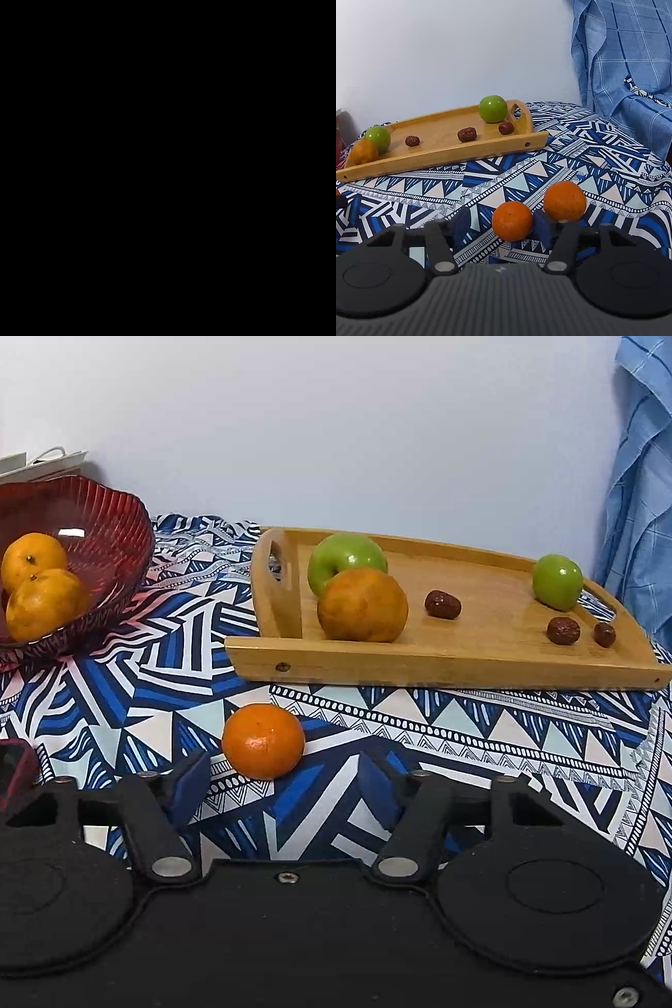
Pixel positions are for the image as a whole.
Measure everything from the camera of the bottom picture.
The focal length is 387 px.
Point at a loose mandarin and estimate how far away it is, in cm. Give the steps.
Location: (263, 742)
Opposite edges: (223, 733), (303, 749)
Size in the image = sqrt((303 - 223)^2 + (749 - 733)^2) = 82 px
True size ≈ 3.5 cm
Depth = focal length * true size / size in the image = 387 * 3.5 / 82 = 16.5 cm
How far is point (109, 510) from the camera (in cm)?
31.3
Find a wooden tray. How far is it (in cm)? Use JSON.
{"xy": [486, 578], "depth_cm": 36.7}
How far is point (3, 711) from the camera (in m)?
0.199
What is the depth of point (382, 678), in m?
0.211
